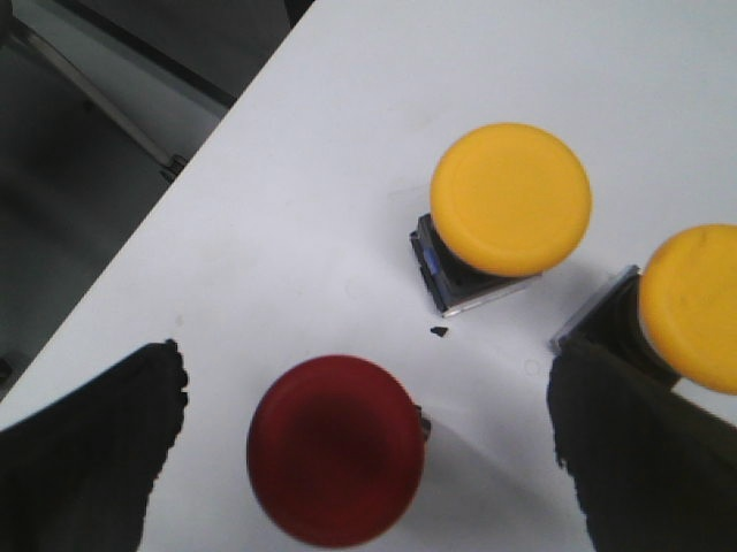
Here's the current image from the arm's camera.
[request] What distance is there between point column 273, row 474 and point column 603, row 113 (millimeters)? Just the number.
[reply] 183
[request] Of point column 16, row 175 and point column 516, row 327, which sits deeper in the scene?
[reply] point column 16, row 175
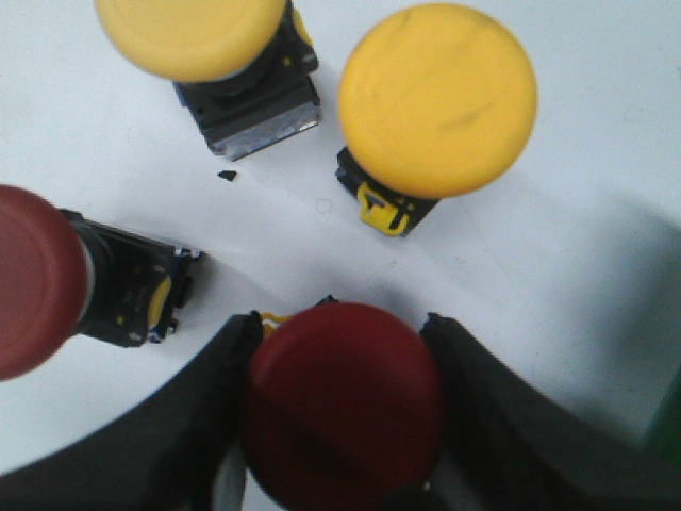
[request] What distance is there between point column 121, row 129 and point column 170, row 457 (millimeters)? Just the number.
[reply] 140
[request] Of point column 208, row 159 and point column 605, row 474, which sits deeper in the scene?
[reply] point column 208, row 159
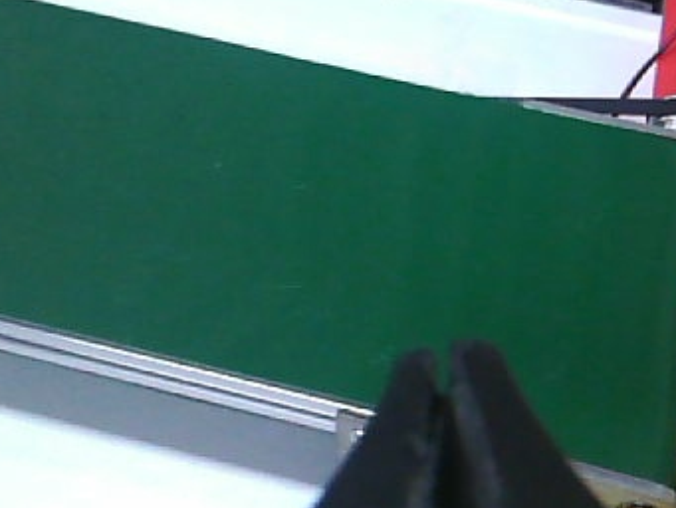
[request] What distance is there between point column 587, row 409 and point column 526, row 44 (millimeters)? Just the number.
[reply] 260
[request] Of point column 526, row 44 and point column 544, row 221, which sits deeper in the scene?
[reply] point column 526, row 44
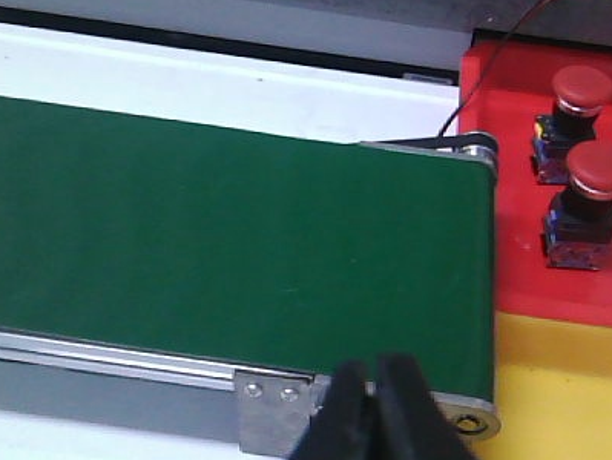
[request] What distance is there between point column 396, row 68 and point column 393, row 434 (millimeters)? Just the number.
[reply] 520
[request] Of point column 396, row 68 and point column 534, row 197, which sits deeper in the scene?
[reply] point column 396, row 68
